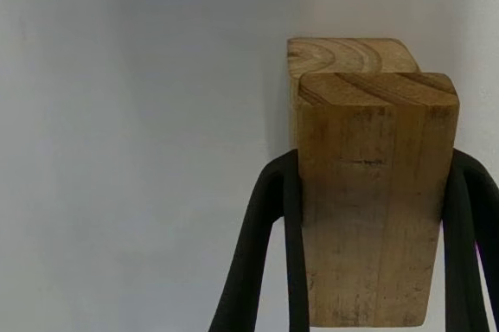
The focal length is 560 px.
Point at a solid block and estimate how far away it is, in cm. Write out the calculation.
Pixel: (370, 224)
Edge pixels: (301, 182), (446, 182)
Span in the image = 446 - 301 = 145 px
Real span: about 3.1 cm
Depth = focal length * real span / span in the image = 560 * 3.1 / 145 = 12.0 cm
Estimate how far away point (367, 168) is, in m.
0.116
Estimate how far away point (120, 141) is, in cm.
15.2
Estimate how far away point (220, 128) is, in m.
0.152
